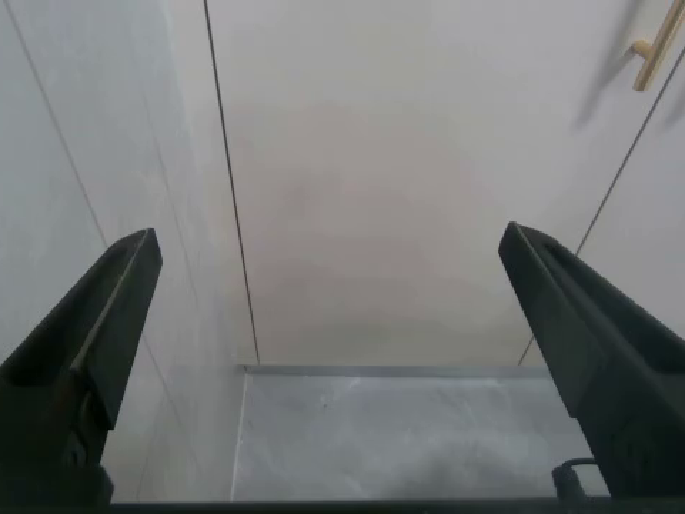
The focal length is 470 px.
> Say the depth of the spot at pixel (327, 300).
approximately 24.4 inches
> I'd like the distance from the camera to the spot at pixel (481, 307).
approximately 25.5 inches
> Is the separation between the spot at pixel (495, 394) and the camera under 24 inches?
nope
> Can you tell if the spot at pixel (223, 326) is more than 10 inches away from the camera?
yep
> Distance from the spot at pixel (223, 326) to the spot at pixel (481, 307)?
approximately 13.7 inches
